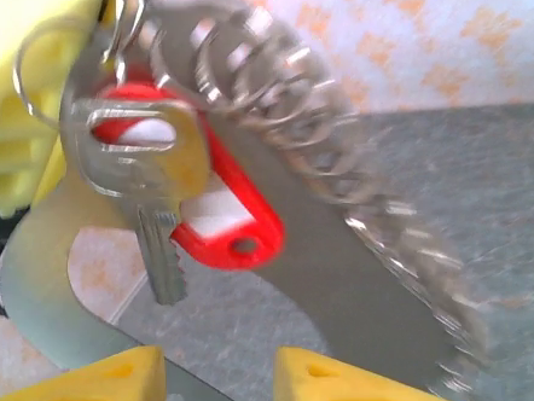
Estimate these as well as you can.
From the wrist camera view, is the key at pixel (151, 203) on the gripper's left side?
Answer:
Yes
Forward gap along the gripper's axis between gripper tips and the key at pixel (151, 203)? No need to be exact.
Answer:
2 cm
